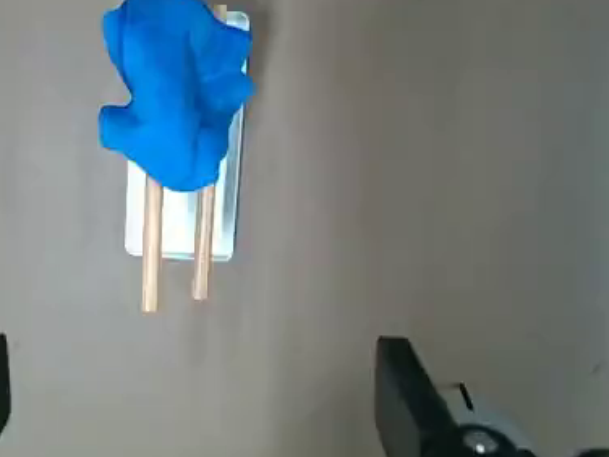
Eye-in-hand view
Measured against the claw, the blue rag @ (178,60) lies left.
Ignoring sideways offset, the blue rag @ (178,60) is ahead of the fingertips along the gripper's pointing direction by 28.1cm.
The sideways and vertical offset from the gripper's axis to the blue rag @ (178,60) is 3.1cm left and 7.2cm up.
